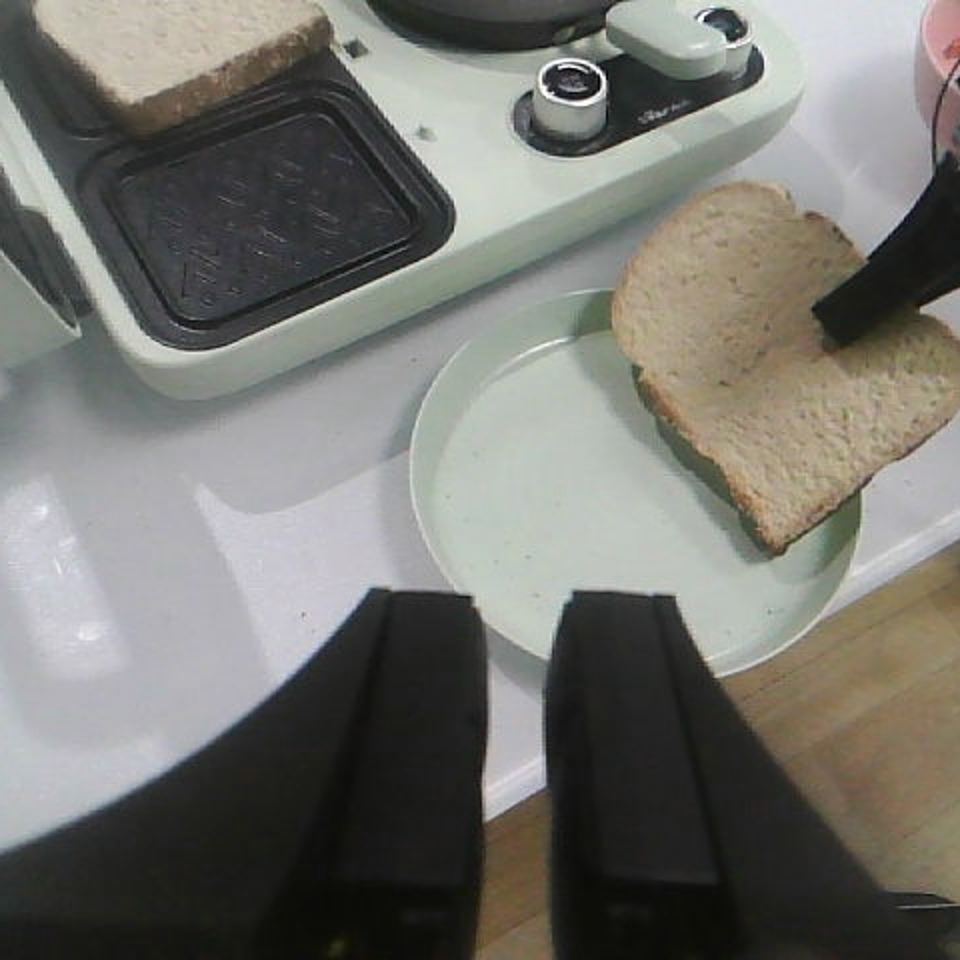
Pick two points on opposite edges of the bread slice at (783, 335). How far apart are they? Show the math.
Actual span ≈ 13.2 cm
Endpoints: (681, 208), (885, 462)
Span in pixels = √((885 - 681)² + (462 - 208)²) = 326 px
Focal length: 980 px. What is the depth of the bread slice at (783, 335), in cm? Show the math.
Distance from the camera = focal length × actual span / span in pixels = 980 × 13.2 / 326 = 39.7 cm
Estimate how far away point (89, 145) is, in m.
0.435
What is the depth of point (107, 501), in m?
0.406
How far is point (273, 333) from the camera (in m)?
0.383
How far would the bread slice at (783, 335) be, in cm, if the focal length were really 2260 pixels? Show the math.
Distance from the camera = focal length × actual span / span in pixels = 2260 × 13.2 / 326 = 91.5 cm
